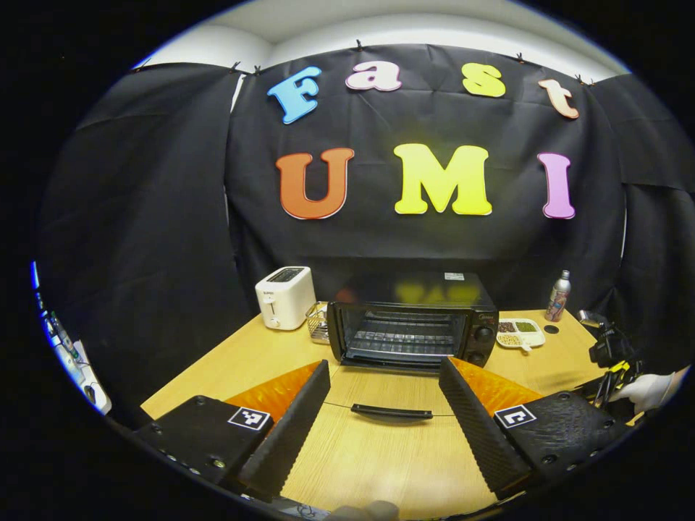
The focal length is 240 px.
camera proximity the spot at x=195, y=260 vs the spot at x=341, y=348: The spot at x=341, y=348
est. distance the spot at x=341, y=348 to the oven door at x=389, y=398: 16 cm
camera depth of the oven door at x=389, y=398: 36 cm
the spot at x=437, y=194 depth estimate: 67 cm
the spot at x=224, y=216 observed depth: 81 cm
the spot at x=318, y=325 vs the spot at x=351, y=242 farther: The spot at x=351, y=242
distance from camera to the spot at x=546, y=254: 59 cm
